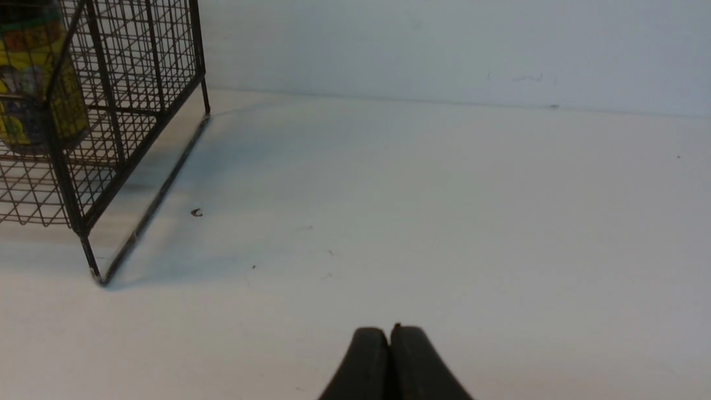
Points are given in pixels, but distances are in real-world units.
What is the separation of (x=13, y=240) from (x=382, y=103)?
1.122 ft

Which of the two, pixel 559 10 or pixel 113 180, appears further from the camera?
pixel 559 10

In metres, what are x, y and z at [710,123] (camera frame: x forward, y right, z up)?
(0.580, 0.350, 0.076)

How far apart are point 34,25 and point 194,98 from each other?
0.693 feet

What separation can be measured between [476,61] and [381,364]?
51.0 cm

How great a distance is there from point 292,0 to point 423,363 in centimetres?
50.5

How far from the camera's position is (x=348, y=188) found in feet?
1.48

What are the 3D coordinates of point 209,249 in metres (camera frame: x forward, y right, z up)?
(0.381, -0.093, -0.032)

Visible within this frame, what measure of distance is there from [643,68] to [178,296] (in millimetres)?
465

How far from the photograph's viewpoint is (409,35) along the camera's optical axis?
560 mm

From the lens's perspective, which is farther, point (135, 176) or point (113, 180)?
point (135, 176)

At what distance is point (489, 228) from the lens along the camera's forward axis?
16.40 inches

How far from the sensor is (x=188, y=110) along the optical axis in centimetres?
54.9

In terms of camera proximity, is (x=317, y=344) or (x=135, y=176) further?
(x=135, y=176)

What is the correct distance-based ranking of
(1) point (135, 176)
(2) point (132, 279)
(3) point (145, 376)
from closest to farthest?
(3) point (145, 376), (2) point (132, 279), (1) point (135, 176)

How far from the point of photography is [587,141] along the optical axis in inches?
21.24

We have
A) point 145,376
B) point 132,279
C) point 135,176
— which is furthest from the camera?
point 135,176

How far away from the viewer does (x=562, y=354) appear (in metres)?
0.32

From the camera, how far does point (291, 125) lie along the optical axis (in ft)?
1.76

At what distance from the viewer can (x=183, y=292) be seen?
346 millimetres

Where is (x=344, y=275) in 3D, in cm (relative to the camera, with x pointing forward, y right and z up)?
(36.6, -0.7, -4.7)

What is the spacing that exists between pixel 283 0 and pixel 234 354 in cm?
35.9

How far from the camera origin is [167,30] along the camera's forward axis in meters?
0.49
